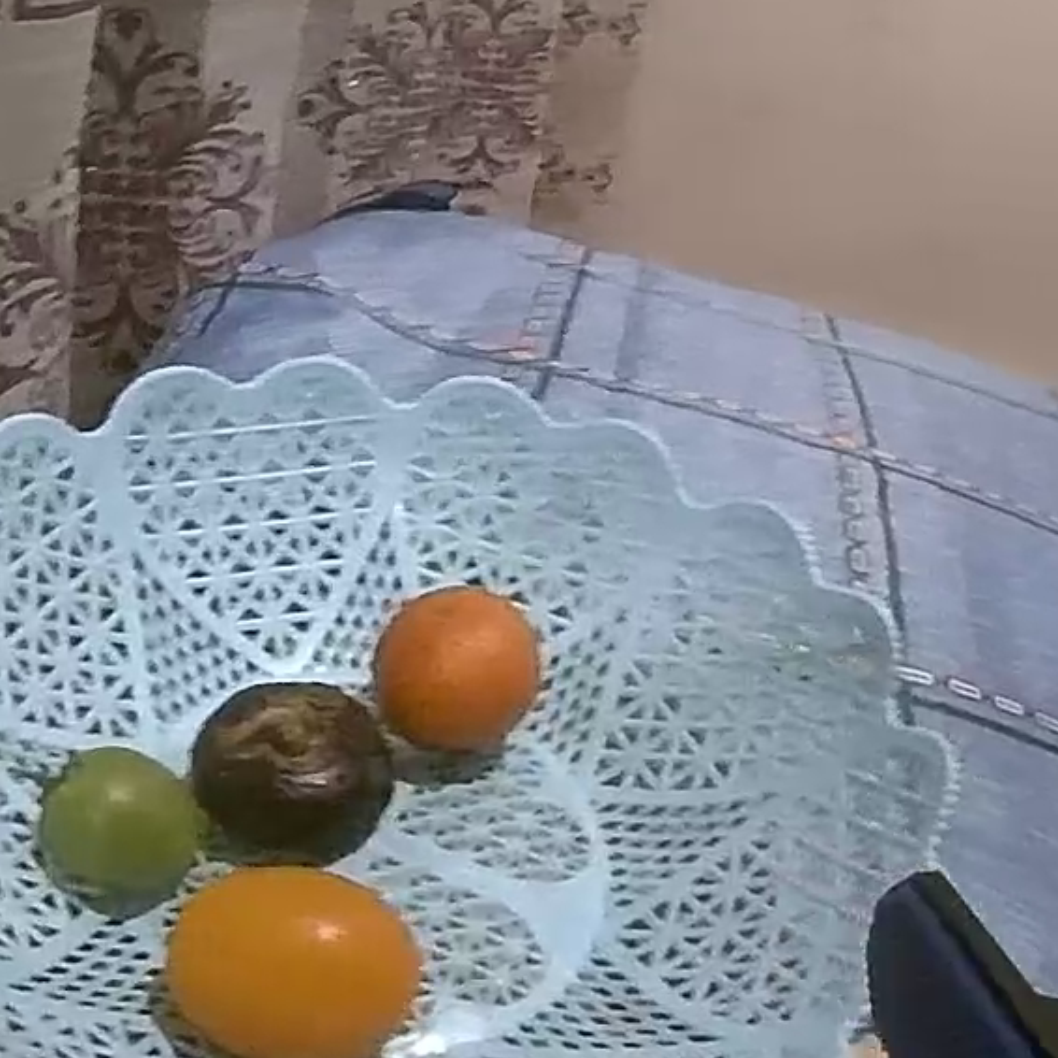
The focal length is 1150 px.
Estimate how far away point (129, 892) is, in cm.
21.1
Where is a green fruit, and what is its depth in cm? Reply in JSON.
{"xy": [114, 823], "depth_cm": 20.8}
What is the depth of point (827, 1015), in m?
0.170
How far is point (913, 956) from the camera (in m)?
0.099
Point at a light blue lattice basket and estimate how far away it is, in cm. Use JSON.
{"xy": [634, 907], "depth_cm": 23.3}
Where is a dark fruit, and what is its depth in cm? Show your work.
Pixel: (292, 763)
Opposite edges: (189, 772), (391, 772)
Size in pixels = 391 − 189 = 202 px
Real size ≈ 4.1 cm
Distance = focal length × real size / size in pixels = 1150 × 4.1 / 202 = 23.3 cm
